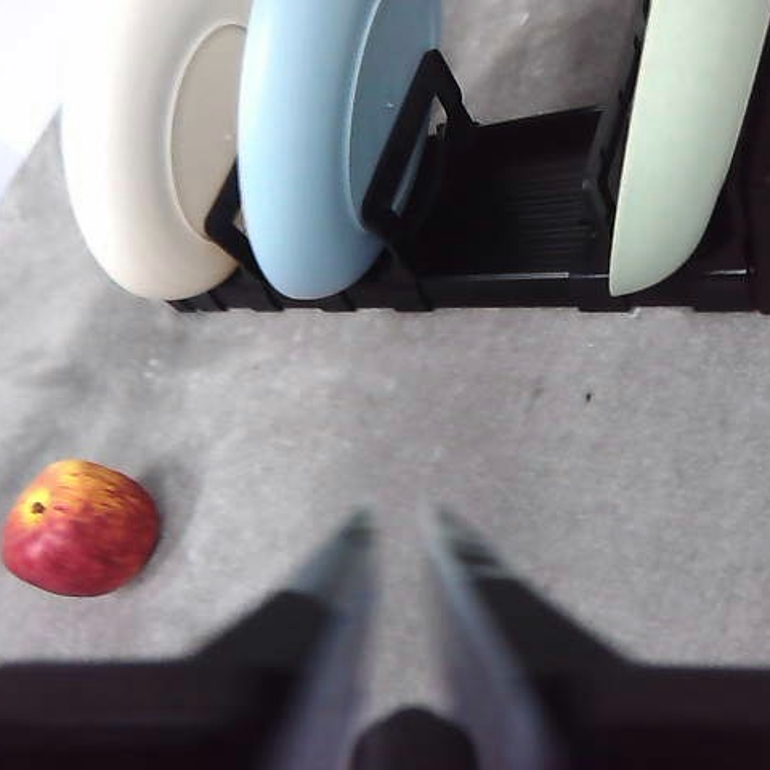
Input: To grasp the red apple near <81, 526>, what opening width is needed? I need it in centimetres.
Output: 7.7 centimetres.
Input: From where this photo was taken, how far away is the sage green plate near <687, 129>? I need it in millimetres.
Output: 193 millimetres.
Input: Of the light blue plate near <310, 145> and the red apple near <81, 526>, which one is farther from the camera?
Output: The red apple.
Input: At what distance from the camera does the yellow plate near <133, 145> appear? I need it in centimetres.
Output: 34.5 centimetres.
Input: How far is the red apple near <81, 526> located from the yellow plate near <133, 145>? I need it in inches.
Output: 7.6 inches.
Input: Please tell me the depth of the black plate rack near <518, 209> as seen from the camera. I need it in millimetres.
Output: 387 millimetres.
